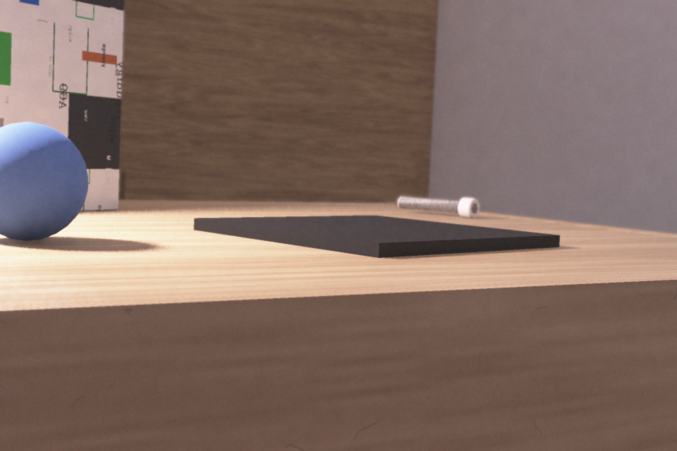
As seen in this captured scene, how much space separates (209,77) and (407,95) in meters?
0.974

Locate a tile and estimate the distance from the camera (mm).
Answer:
(376, 235), 286 mm

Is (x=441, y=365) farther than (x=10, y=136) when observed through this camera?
No

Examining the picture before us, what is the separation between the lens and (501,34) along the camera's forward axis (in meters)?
4.064

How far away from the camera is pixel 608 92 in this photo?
3622mm

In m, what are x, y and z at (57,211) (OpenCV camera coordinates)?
(-0.073, -0.004, 0.256)

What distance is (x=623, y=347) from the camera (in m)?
0.234

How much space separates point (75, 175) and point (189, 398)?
0.338 ft

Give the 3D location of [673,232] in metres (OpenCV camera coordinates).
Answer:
(1.153, 0.025, 3.398)

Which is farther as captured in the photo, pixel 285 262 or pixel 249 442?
pixel 285 262

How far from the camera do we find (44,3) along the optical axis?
356 mm

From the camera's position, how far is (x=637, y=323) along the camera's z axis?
236 mm

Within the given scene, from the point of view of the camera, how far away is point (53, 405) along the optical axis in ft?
0.532

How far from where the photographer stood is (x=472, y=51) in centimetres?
420.1

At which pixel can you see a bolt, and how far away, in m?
(460, 207), 0.449 m

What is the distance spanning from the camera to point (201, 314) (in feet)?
0.573

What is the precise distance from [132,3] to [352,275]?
3.501 metres

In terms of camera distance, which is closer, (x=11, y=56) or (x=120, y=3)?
(x=11, y=56)

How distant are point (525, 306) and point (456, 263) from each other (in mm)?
43
